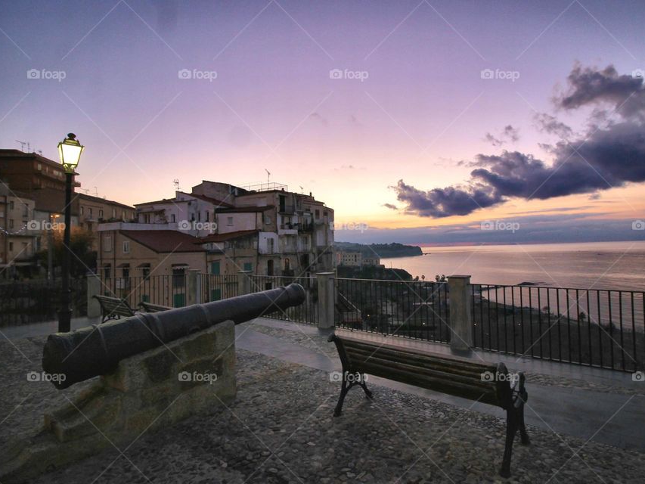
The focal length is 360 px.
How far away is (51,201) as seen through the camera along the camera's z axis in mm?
54337

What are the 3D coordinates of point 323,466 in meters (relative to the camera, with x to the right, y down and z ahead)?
(0.01, 2.03, 3.24)

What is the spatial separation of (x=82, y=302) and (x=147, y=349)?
1499cm

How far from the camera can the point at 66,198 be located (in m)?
7.83

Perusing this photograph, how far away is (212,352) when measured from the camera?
4.38 m

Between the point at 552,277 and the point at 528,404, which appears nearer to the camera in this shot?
the point at 528,404

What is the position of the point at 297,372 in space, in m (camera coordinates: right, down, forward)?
(-0.40, 2.12, 5.83)

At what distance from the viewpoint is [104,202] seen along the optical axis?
59658 mm

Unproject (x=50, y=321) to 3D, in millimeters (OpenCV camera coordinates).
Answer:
(-8062, 2346, 10900)

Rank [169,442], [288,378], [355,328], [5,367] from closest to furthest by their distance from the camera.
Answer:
[169,442]
[288,378]
[5,367]
[355,328]

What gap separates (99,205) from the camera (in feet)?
192

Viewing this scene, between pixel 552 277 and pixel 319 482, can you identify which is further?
pixel 552 277

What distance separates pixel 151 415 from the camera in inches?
149

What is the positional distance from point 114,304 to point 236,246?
3155 cm

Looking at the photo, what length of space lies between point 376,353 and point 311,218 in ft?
174

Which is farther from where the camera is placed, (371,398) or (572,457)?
(371,398)

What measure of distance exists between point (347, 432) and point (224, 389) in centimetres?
169

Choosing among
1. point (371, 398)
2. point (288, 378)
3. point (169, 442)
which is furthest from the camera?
point (288, 378)

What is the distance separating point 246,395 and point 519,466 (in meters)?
3.29

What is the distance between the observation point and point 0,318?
11.3 m

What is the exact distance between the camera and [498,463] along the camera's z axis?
10.4ft

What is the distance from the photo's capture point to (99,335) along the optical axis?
340 cm

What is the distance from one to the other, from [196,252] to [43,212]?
30347mm
